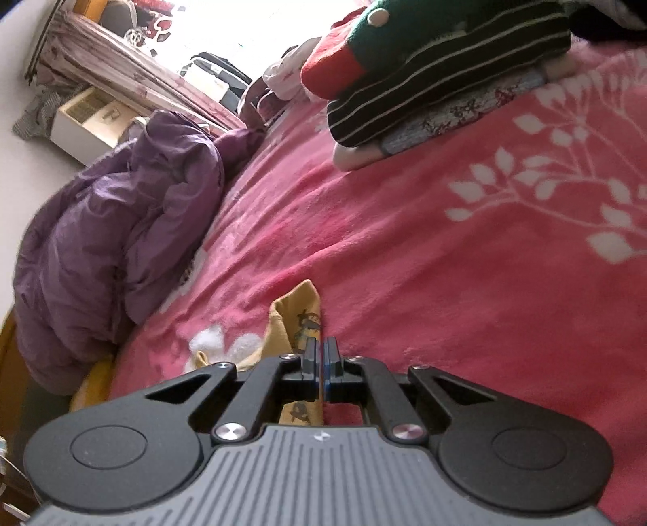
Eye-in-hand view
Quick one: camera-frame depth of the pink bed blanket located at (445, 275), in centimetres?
14
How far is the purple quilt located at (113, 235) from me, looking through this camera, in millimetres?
546
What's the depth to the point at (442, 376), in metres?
0.08
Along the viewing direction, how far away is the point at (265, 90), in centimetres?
62
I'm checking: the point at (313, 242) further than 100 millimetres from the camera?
Yes
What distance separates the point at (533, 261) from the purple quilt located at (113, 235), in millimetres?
703
